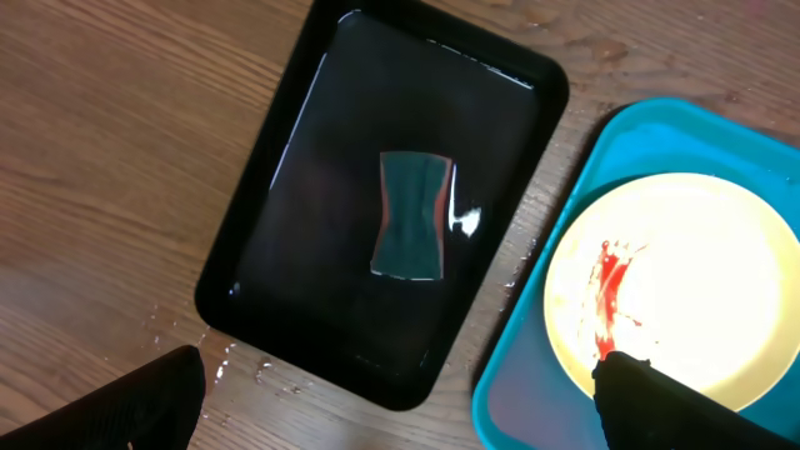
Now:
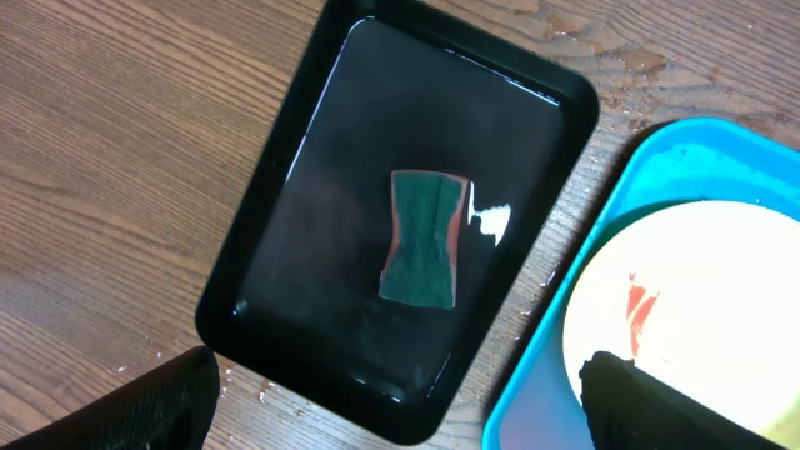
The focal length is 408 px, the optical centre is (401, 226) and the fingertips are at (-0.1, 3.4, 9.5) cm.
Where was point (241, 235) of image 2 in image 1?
[237, 220]
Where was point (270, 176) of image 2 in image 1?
[264, 162]
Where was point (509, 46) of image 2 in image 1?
[488, 36]
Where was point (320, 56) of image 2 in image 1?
[310, 48]
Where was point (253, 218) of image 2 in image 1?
[248, 202]
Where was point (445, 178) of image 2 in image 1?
[430, 157]
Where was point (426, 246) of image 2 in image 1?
[414, 222]
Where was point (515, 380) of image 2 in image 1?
[500, 348]
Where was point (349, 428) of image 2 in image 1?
[344, 402]
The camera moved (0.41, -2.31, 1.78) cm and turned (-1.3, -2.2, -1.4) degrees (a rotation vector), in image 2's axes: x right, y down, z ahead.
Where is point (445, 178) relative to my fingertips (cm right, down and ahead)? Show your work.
Same point in image 1: (430, 157)
Lens distortion: small
Corrected for the turn = (430, 157) rotated by (1.3, 2.2, 1.4) degrees = (448, 148)
Shift in y = 148 - 178 = -30 px
Pixels from centre = 148 - 226 = -78 px
Depth = (focal length * move down - pixels from centre * move ahead) / shift = (408 * (-2.31) - (-78) * 1.78) / (-30) = (-942.48 - (-138.84)) / (-30) = -803.64 / (-30) = 26.8 cm
Right of the camera = (x - centre x) * depth / focal length = (445 - 401) * 26.8 / 408 = 2.9 cm
Down from the camera = (y - centre y) * depth / focal length = (178 - 226) * 26.8 / 408 = -3.2 cm
Offset = (right, down, depth) - fingertips = (2.9, -3.2, 26.8) - (-0.1, 3.4, 9.5) = (3.0, -6.6, 17.3) cm
Is that point where the fingertips would close? no
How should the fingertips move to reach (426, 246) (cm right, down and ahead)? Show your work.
Same point in image 1: (414, 222)
Lens distortion: small
Corrected for the turn = (414, 222) rotated by (1.3, 2.2, 1.4) degrees = (430, 213)
Shift in y = 213 - 246 = -33 px
Pixels from centre = 213 - 226 = -13 px
Depth = (focal length * move down - pixels from centre * move ahead) / shift = (408 * (-2.31) - (-13) * 1.78) / (-33) = (-942.48 - (-23.14)) / (-33) = -919.34 / (-33) = 27.9 cm
Right of the camera = (x - centre x) * depth / focal length = (426 - 401) * 27.9 / 408 = 1.7 cm
Down from the camera = (y - centre y) * depth / focal length = (246 - 226) * 27.9 / 408 = 1.4 cm
Offset = (right, down, depth) - fingertips = (1.7, 1.4, 27.9) - (-0.1, 3.4, 9.5) = (1.8, -2.0, 18.4) cm
Is that point where the fingertips would close? no
